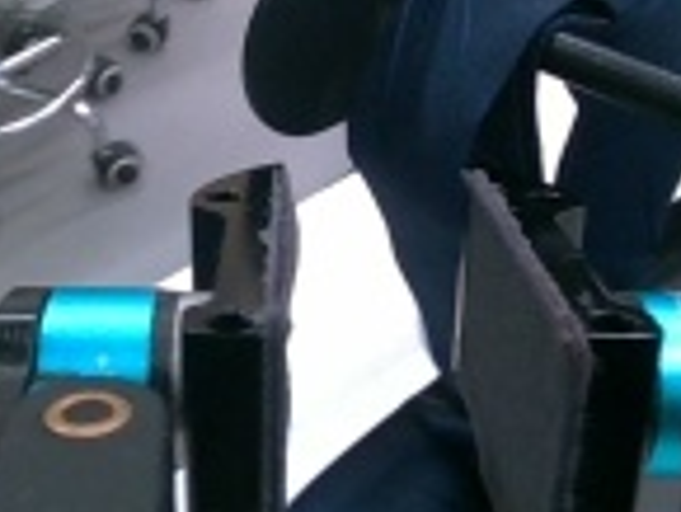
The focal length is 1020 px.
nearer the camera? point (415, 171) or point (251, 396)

point (251, 396)

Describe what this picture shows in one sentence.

Two black gripper jaws with grey pads are held open in front of dark blue fabric, with a pale floor and some caster wheels in the background.

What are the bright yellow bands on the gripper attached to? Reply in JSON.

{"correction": "The bright bands on the gripper are blue, not yellow.", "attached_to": "the black jaw assemblies on either side"}

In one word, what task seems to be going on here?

Unclear

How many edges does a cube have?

A cube has twelve edges.

